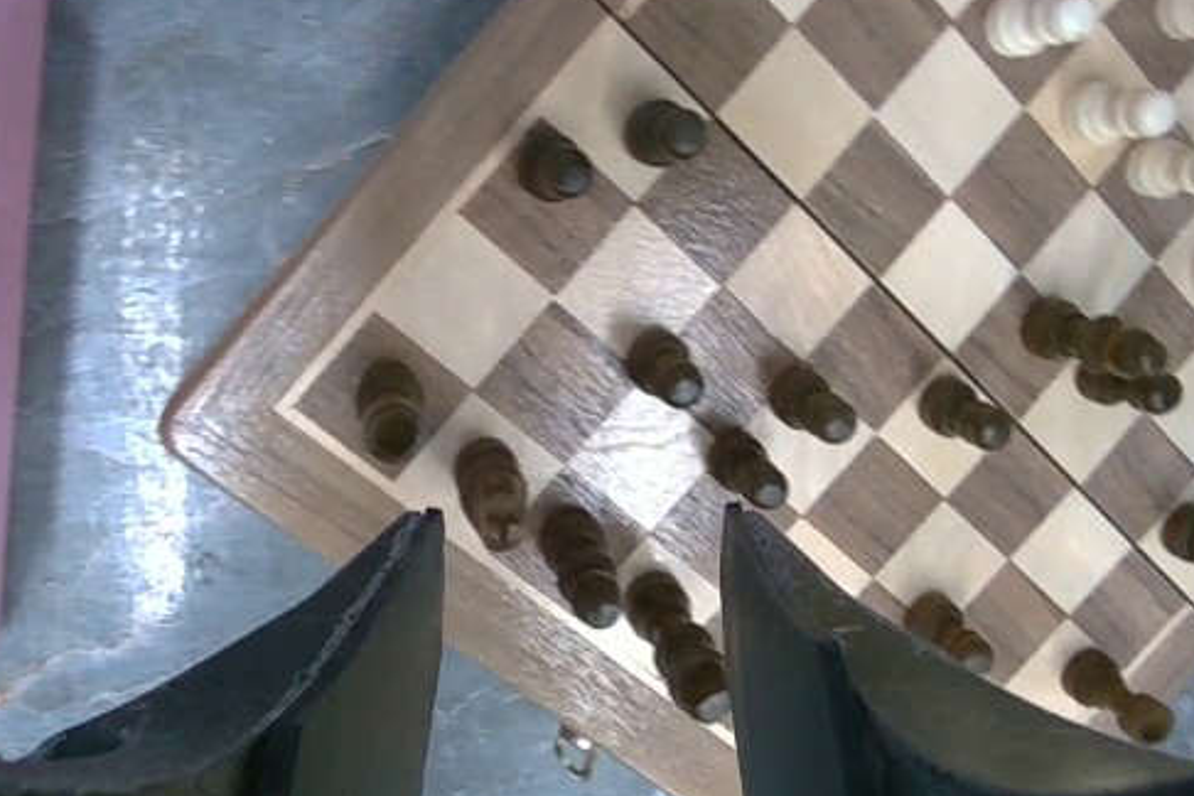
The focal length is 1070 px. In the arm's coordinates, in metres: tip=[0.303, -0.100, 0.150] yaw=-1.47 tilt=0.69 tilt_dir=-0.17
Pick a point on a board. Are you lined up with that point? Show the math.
Board: at (893, 205)
Where the gripper would land if lowered vertically: (481, 375)
Error right in the picture ≈ 0.106 m
Error up in the picture ≈ 0.040 m
Picture right, in the arm's axes = (cos(yaw), sin(yaw)) = (cos(-1.47), sin(-1.47)) = (0.101, -0.995)
Picture up, in the arm's axes = (-sin(yaw), cos(yaw)) = (0.995, 0.101)
Move = error right × picture right + error up × picture up = 0.106 × (0.101, -0.995) + 0.040 × (0.995, 0.101) = (0.051, -0.101) m
New position = tip + move = (0.303, -0.100) + (0.051, -0.101) = (0.354, -0.201) m
Length of the move = √(0.051² + (-0.101)²) = 0.113 m
Lined up (within 0.02 m)? 0.113 ≥ 0.02, so no
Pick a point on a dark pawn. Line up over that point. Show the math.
Dark pawn: at (956, 413)
Where the gripper would land if lowered vertically: (481, 375)
Error right in the picture ≈ 0.119 m
Error up in the picture ≈ -0.012 m
Picture right, in the arm's axes = (cos(yaw), sin(yaw)) = (cos(-1.47), sin(-1.47)) = (0.101, -0.995)
Picture up, in the arm's axes = (-sin(yaw), cos(yaw)) = (0.995, 0.101)
Move = error right × picture right + error up × picture up = 0.119 × (0.101, -0.995) + (-0.012) × (0.995, 0.101) = (0.000, -0.120) m
New position = tip + move = (0.303, -0.100) + (0.000, -0.120) = (0.303, -0.220) m
Length of the move = √(0.000² + (-0.120)²) = 0.120 m
Lined up before moving (within 0.02 m)? 0.120 ≥ 0.02, so no
